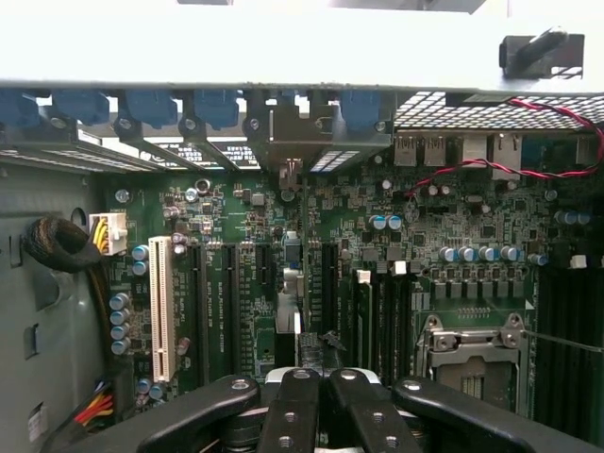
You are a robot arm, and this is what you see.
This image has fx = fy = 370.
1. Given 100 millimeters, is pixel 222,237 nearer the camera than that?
no
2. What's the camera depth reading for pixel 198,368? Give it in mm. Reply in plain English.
About 231 millimeters from the camera.
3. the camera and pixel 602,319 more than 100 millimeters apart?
yes
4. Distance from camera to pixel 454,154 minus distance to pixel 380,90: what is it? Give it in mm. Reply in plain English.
138 millimeters, approximately.
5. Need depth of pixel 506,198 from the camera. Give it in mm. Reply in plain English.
About 237 millimeters.
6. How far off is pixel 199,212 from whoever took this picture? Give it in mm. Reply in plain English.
That's 228 millimeters.
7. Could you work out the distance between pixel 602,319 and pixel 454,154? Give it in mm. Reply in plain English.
About 155 millimeters.
